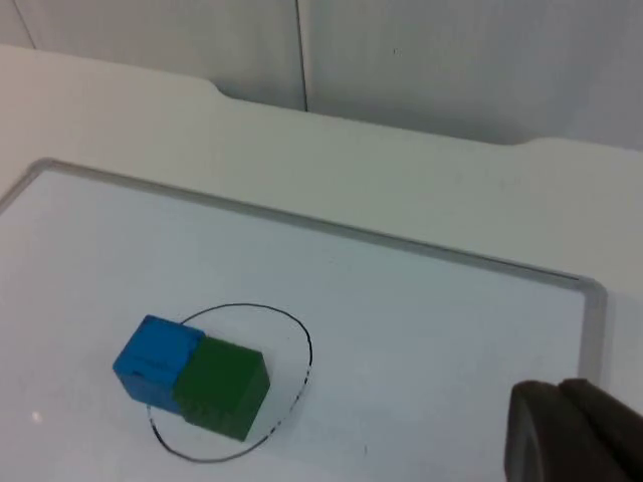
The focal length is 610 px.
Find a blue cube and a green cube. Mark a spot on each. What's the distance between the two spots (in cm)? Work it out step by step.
Blue cube: pixel (162, 345), depth ≈ 43.8 cm
Green cube: pixel (222, 386), depth ≈ 41.9 cm
Offset across the image ≈ 5.2 cm
Depth offset = 43.8 - 41.9 = 1.9 cm
Total distance = √(offset across the image² + depth offset²) = √(5.2² + 1.9²) = 5.5 cm
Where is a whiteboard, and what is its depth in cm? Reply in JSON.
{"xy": [425, 333], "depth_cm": 49.4}
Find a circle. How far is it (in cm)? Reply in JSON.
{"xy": [262, 441], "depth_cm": 44.1}
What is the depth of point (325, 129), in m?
0.68
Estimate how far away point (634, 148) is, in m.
0.64
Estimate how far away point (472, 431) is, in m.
0.44
